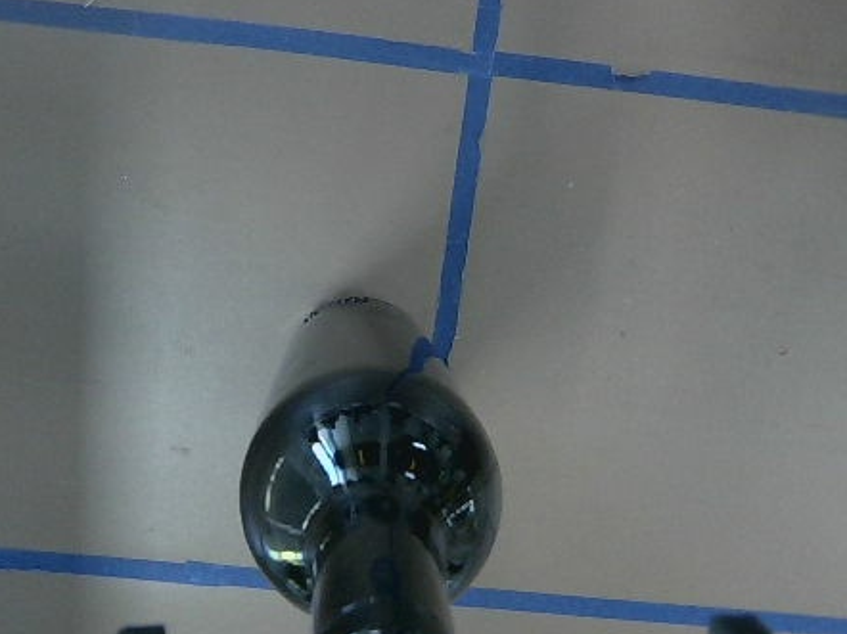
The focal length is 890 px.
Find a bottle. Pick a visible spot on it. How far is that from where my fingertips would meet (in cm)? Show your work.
Where the fingertips would meet: at (431, 633), depth: about 16.0 cm
Bottle: at (368, 489), depth: about 21.5 cm
Forward = object depth - fingertip depth = 21.5 - 16.0 = 5.5 cm
Right of the fingertips: about -1.1 cm
Down from the fingertips: about -1.5 cm
Straight-line distance = sqrt(forward^2 + right^2 + down^2) = sqrt(5.5^2 + (-1.1)^2 + (-1.5)^2) = 5.8 cm
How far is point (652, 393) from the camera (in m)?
0.399
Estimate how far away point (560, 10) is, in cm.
36.8
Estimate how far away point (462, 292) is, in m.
0.388
